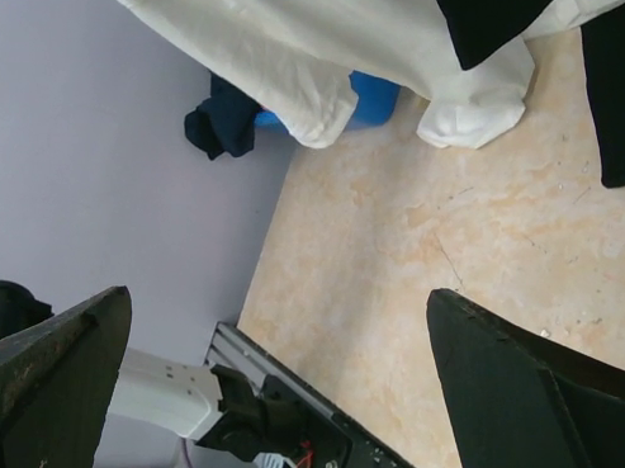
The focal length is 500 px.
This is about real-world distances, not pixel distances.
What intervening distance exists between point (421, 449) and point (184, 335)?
0.510 meters

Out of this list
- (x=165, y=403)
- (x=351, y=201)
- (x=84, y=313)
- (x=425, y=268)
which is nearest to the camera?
(x=84, y=313)

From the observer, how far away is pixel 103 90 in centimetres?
73.9

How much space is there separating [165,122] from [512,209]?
558 millimetres

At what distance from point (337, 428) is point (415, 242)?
23.3 cm

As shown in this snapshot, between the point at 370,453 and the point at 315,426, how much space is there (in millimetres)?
95

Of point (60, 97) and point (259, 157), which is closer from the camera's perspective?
point (60, 97)

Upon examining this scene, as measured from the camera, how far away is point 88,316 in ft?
0.381

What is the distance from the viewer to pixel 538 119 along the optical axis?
1.592 ft

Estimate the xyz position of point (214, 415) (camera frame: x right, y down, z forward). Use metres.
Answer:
(-0.101, 0.186, 0.508)

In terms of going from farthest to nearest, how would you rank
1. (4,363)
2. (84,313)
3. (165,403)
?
(165,403) → (84,313) → (4,363)

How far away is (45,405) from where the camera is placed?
0.094 meters

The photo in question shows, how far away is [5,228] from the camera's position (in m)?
0.696

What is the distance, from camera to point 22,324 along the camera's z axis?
15.91 inches

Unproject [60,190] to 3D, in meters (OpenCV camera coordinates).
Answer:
(-0.379, -0.065, 0.728)

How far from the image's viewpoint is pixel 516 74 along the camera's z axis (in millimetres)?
503

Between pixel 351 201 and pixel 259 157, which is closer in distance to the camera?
pixel 351 201

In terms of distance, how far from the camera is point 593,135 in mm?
437

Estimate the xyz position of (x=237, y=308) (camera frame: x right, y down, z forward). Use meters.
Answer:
(-0.139, 0.139, 0.921)

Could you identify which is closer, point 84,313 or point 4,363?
point 4,363

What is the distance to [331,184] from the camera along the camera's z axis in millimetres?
737

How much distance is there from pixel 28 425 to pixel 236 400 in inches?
18.60

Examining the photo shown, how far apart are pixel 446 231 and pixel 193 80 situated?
0.505 m
